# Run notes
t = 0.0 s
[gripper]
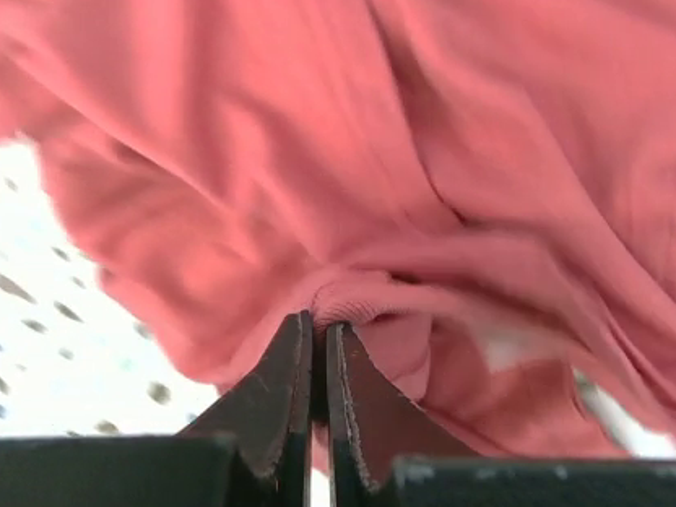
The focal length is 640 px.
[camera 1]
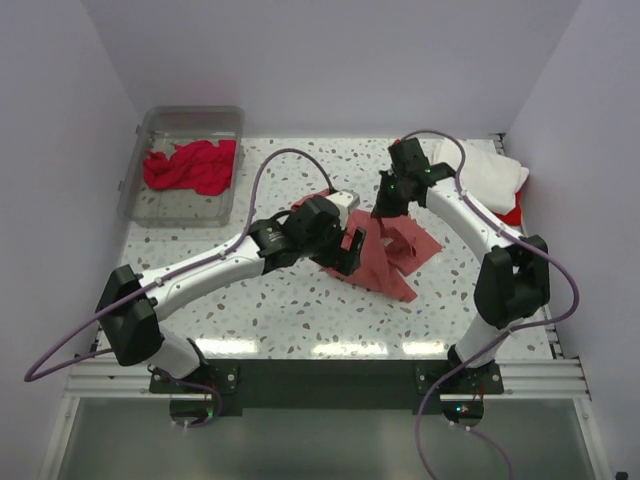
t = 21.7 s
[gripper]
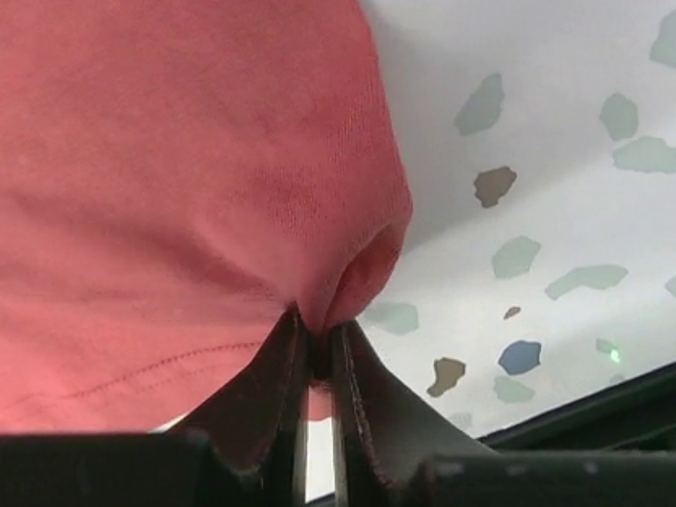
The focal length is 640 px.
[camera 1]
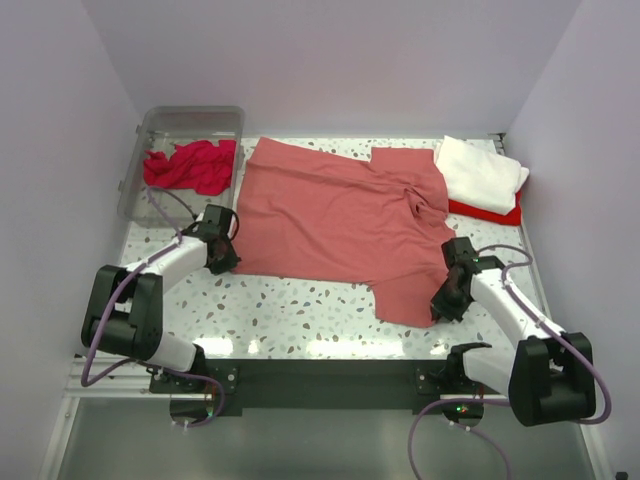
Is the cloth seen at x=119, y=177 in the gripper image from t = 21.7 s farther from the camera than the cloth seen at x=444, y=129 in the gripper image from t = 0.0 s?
nope
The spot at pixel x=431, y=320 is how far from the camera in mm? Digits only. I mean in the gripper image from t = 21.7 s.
170
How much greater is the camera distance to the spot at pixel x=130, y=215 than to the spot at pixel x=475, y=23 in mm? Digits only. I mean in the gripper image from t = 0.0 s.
47
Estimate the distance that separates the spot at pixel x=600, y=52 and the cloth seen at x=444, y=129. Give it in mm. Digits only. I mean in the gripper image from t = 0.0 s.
56
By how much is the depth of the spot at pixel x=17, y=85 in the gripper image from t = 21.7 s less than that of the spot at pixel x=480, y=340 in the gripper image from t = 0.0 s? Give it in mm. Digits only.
121
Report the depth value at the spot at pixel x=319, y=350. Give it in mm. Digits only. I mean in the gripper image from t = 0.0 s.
132
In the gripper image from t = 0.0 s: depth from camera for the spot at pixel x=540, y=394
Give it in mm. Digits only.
252
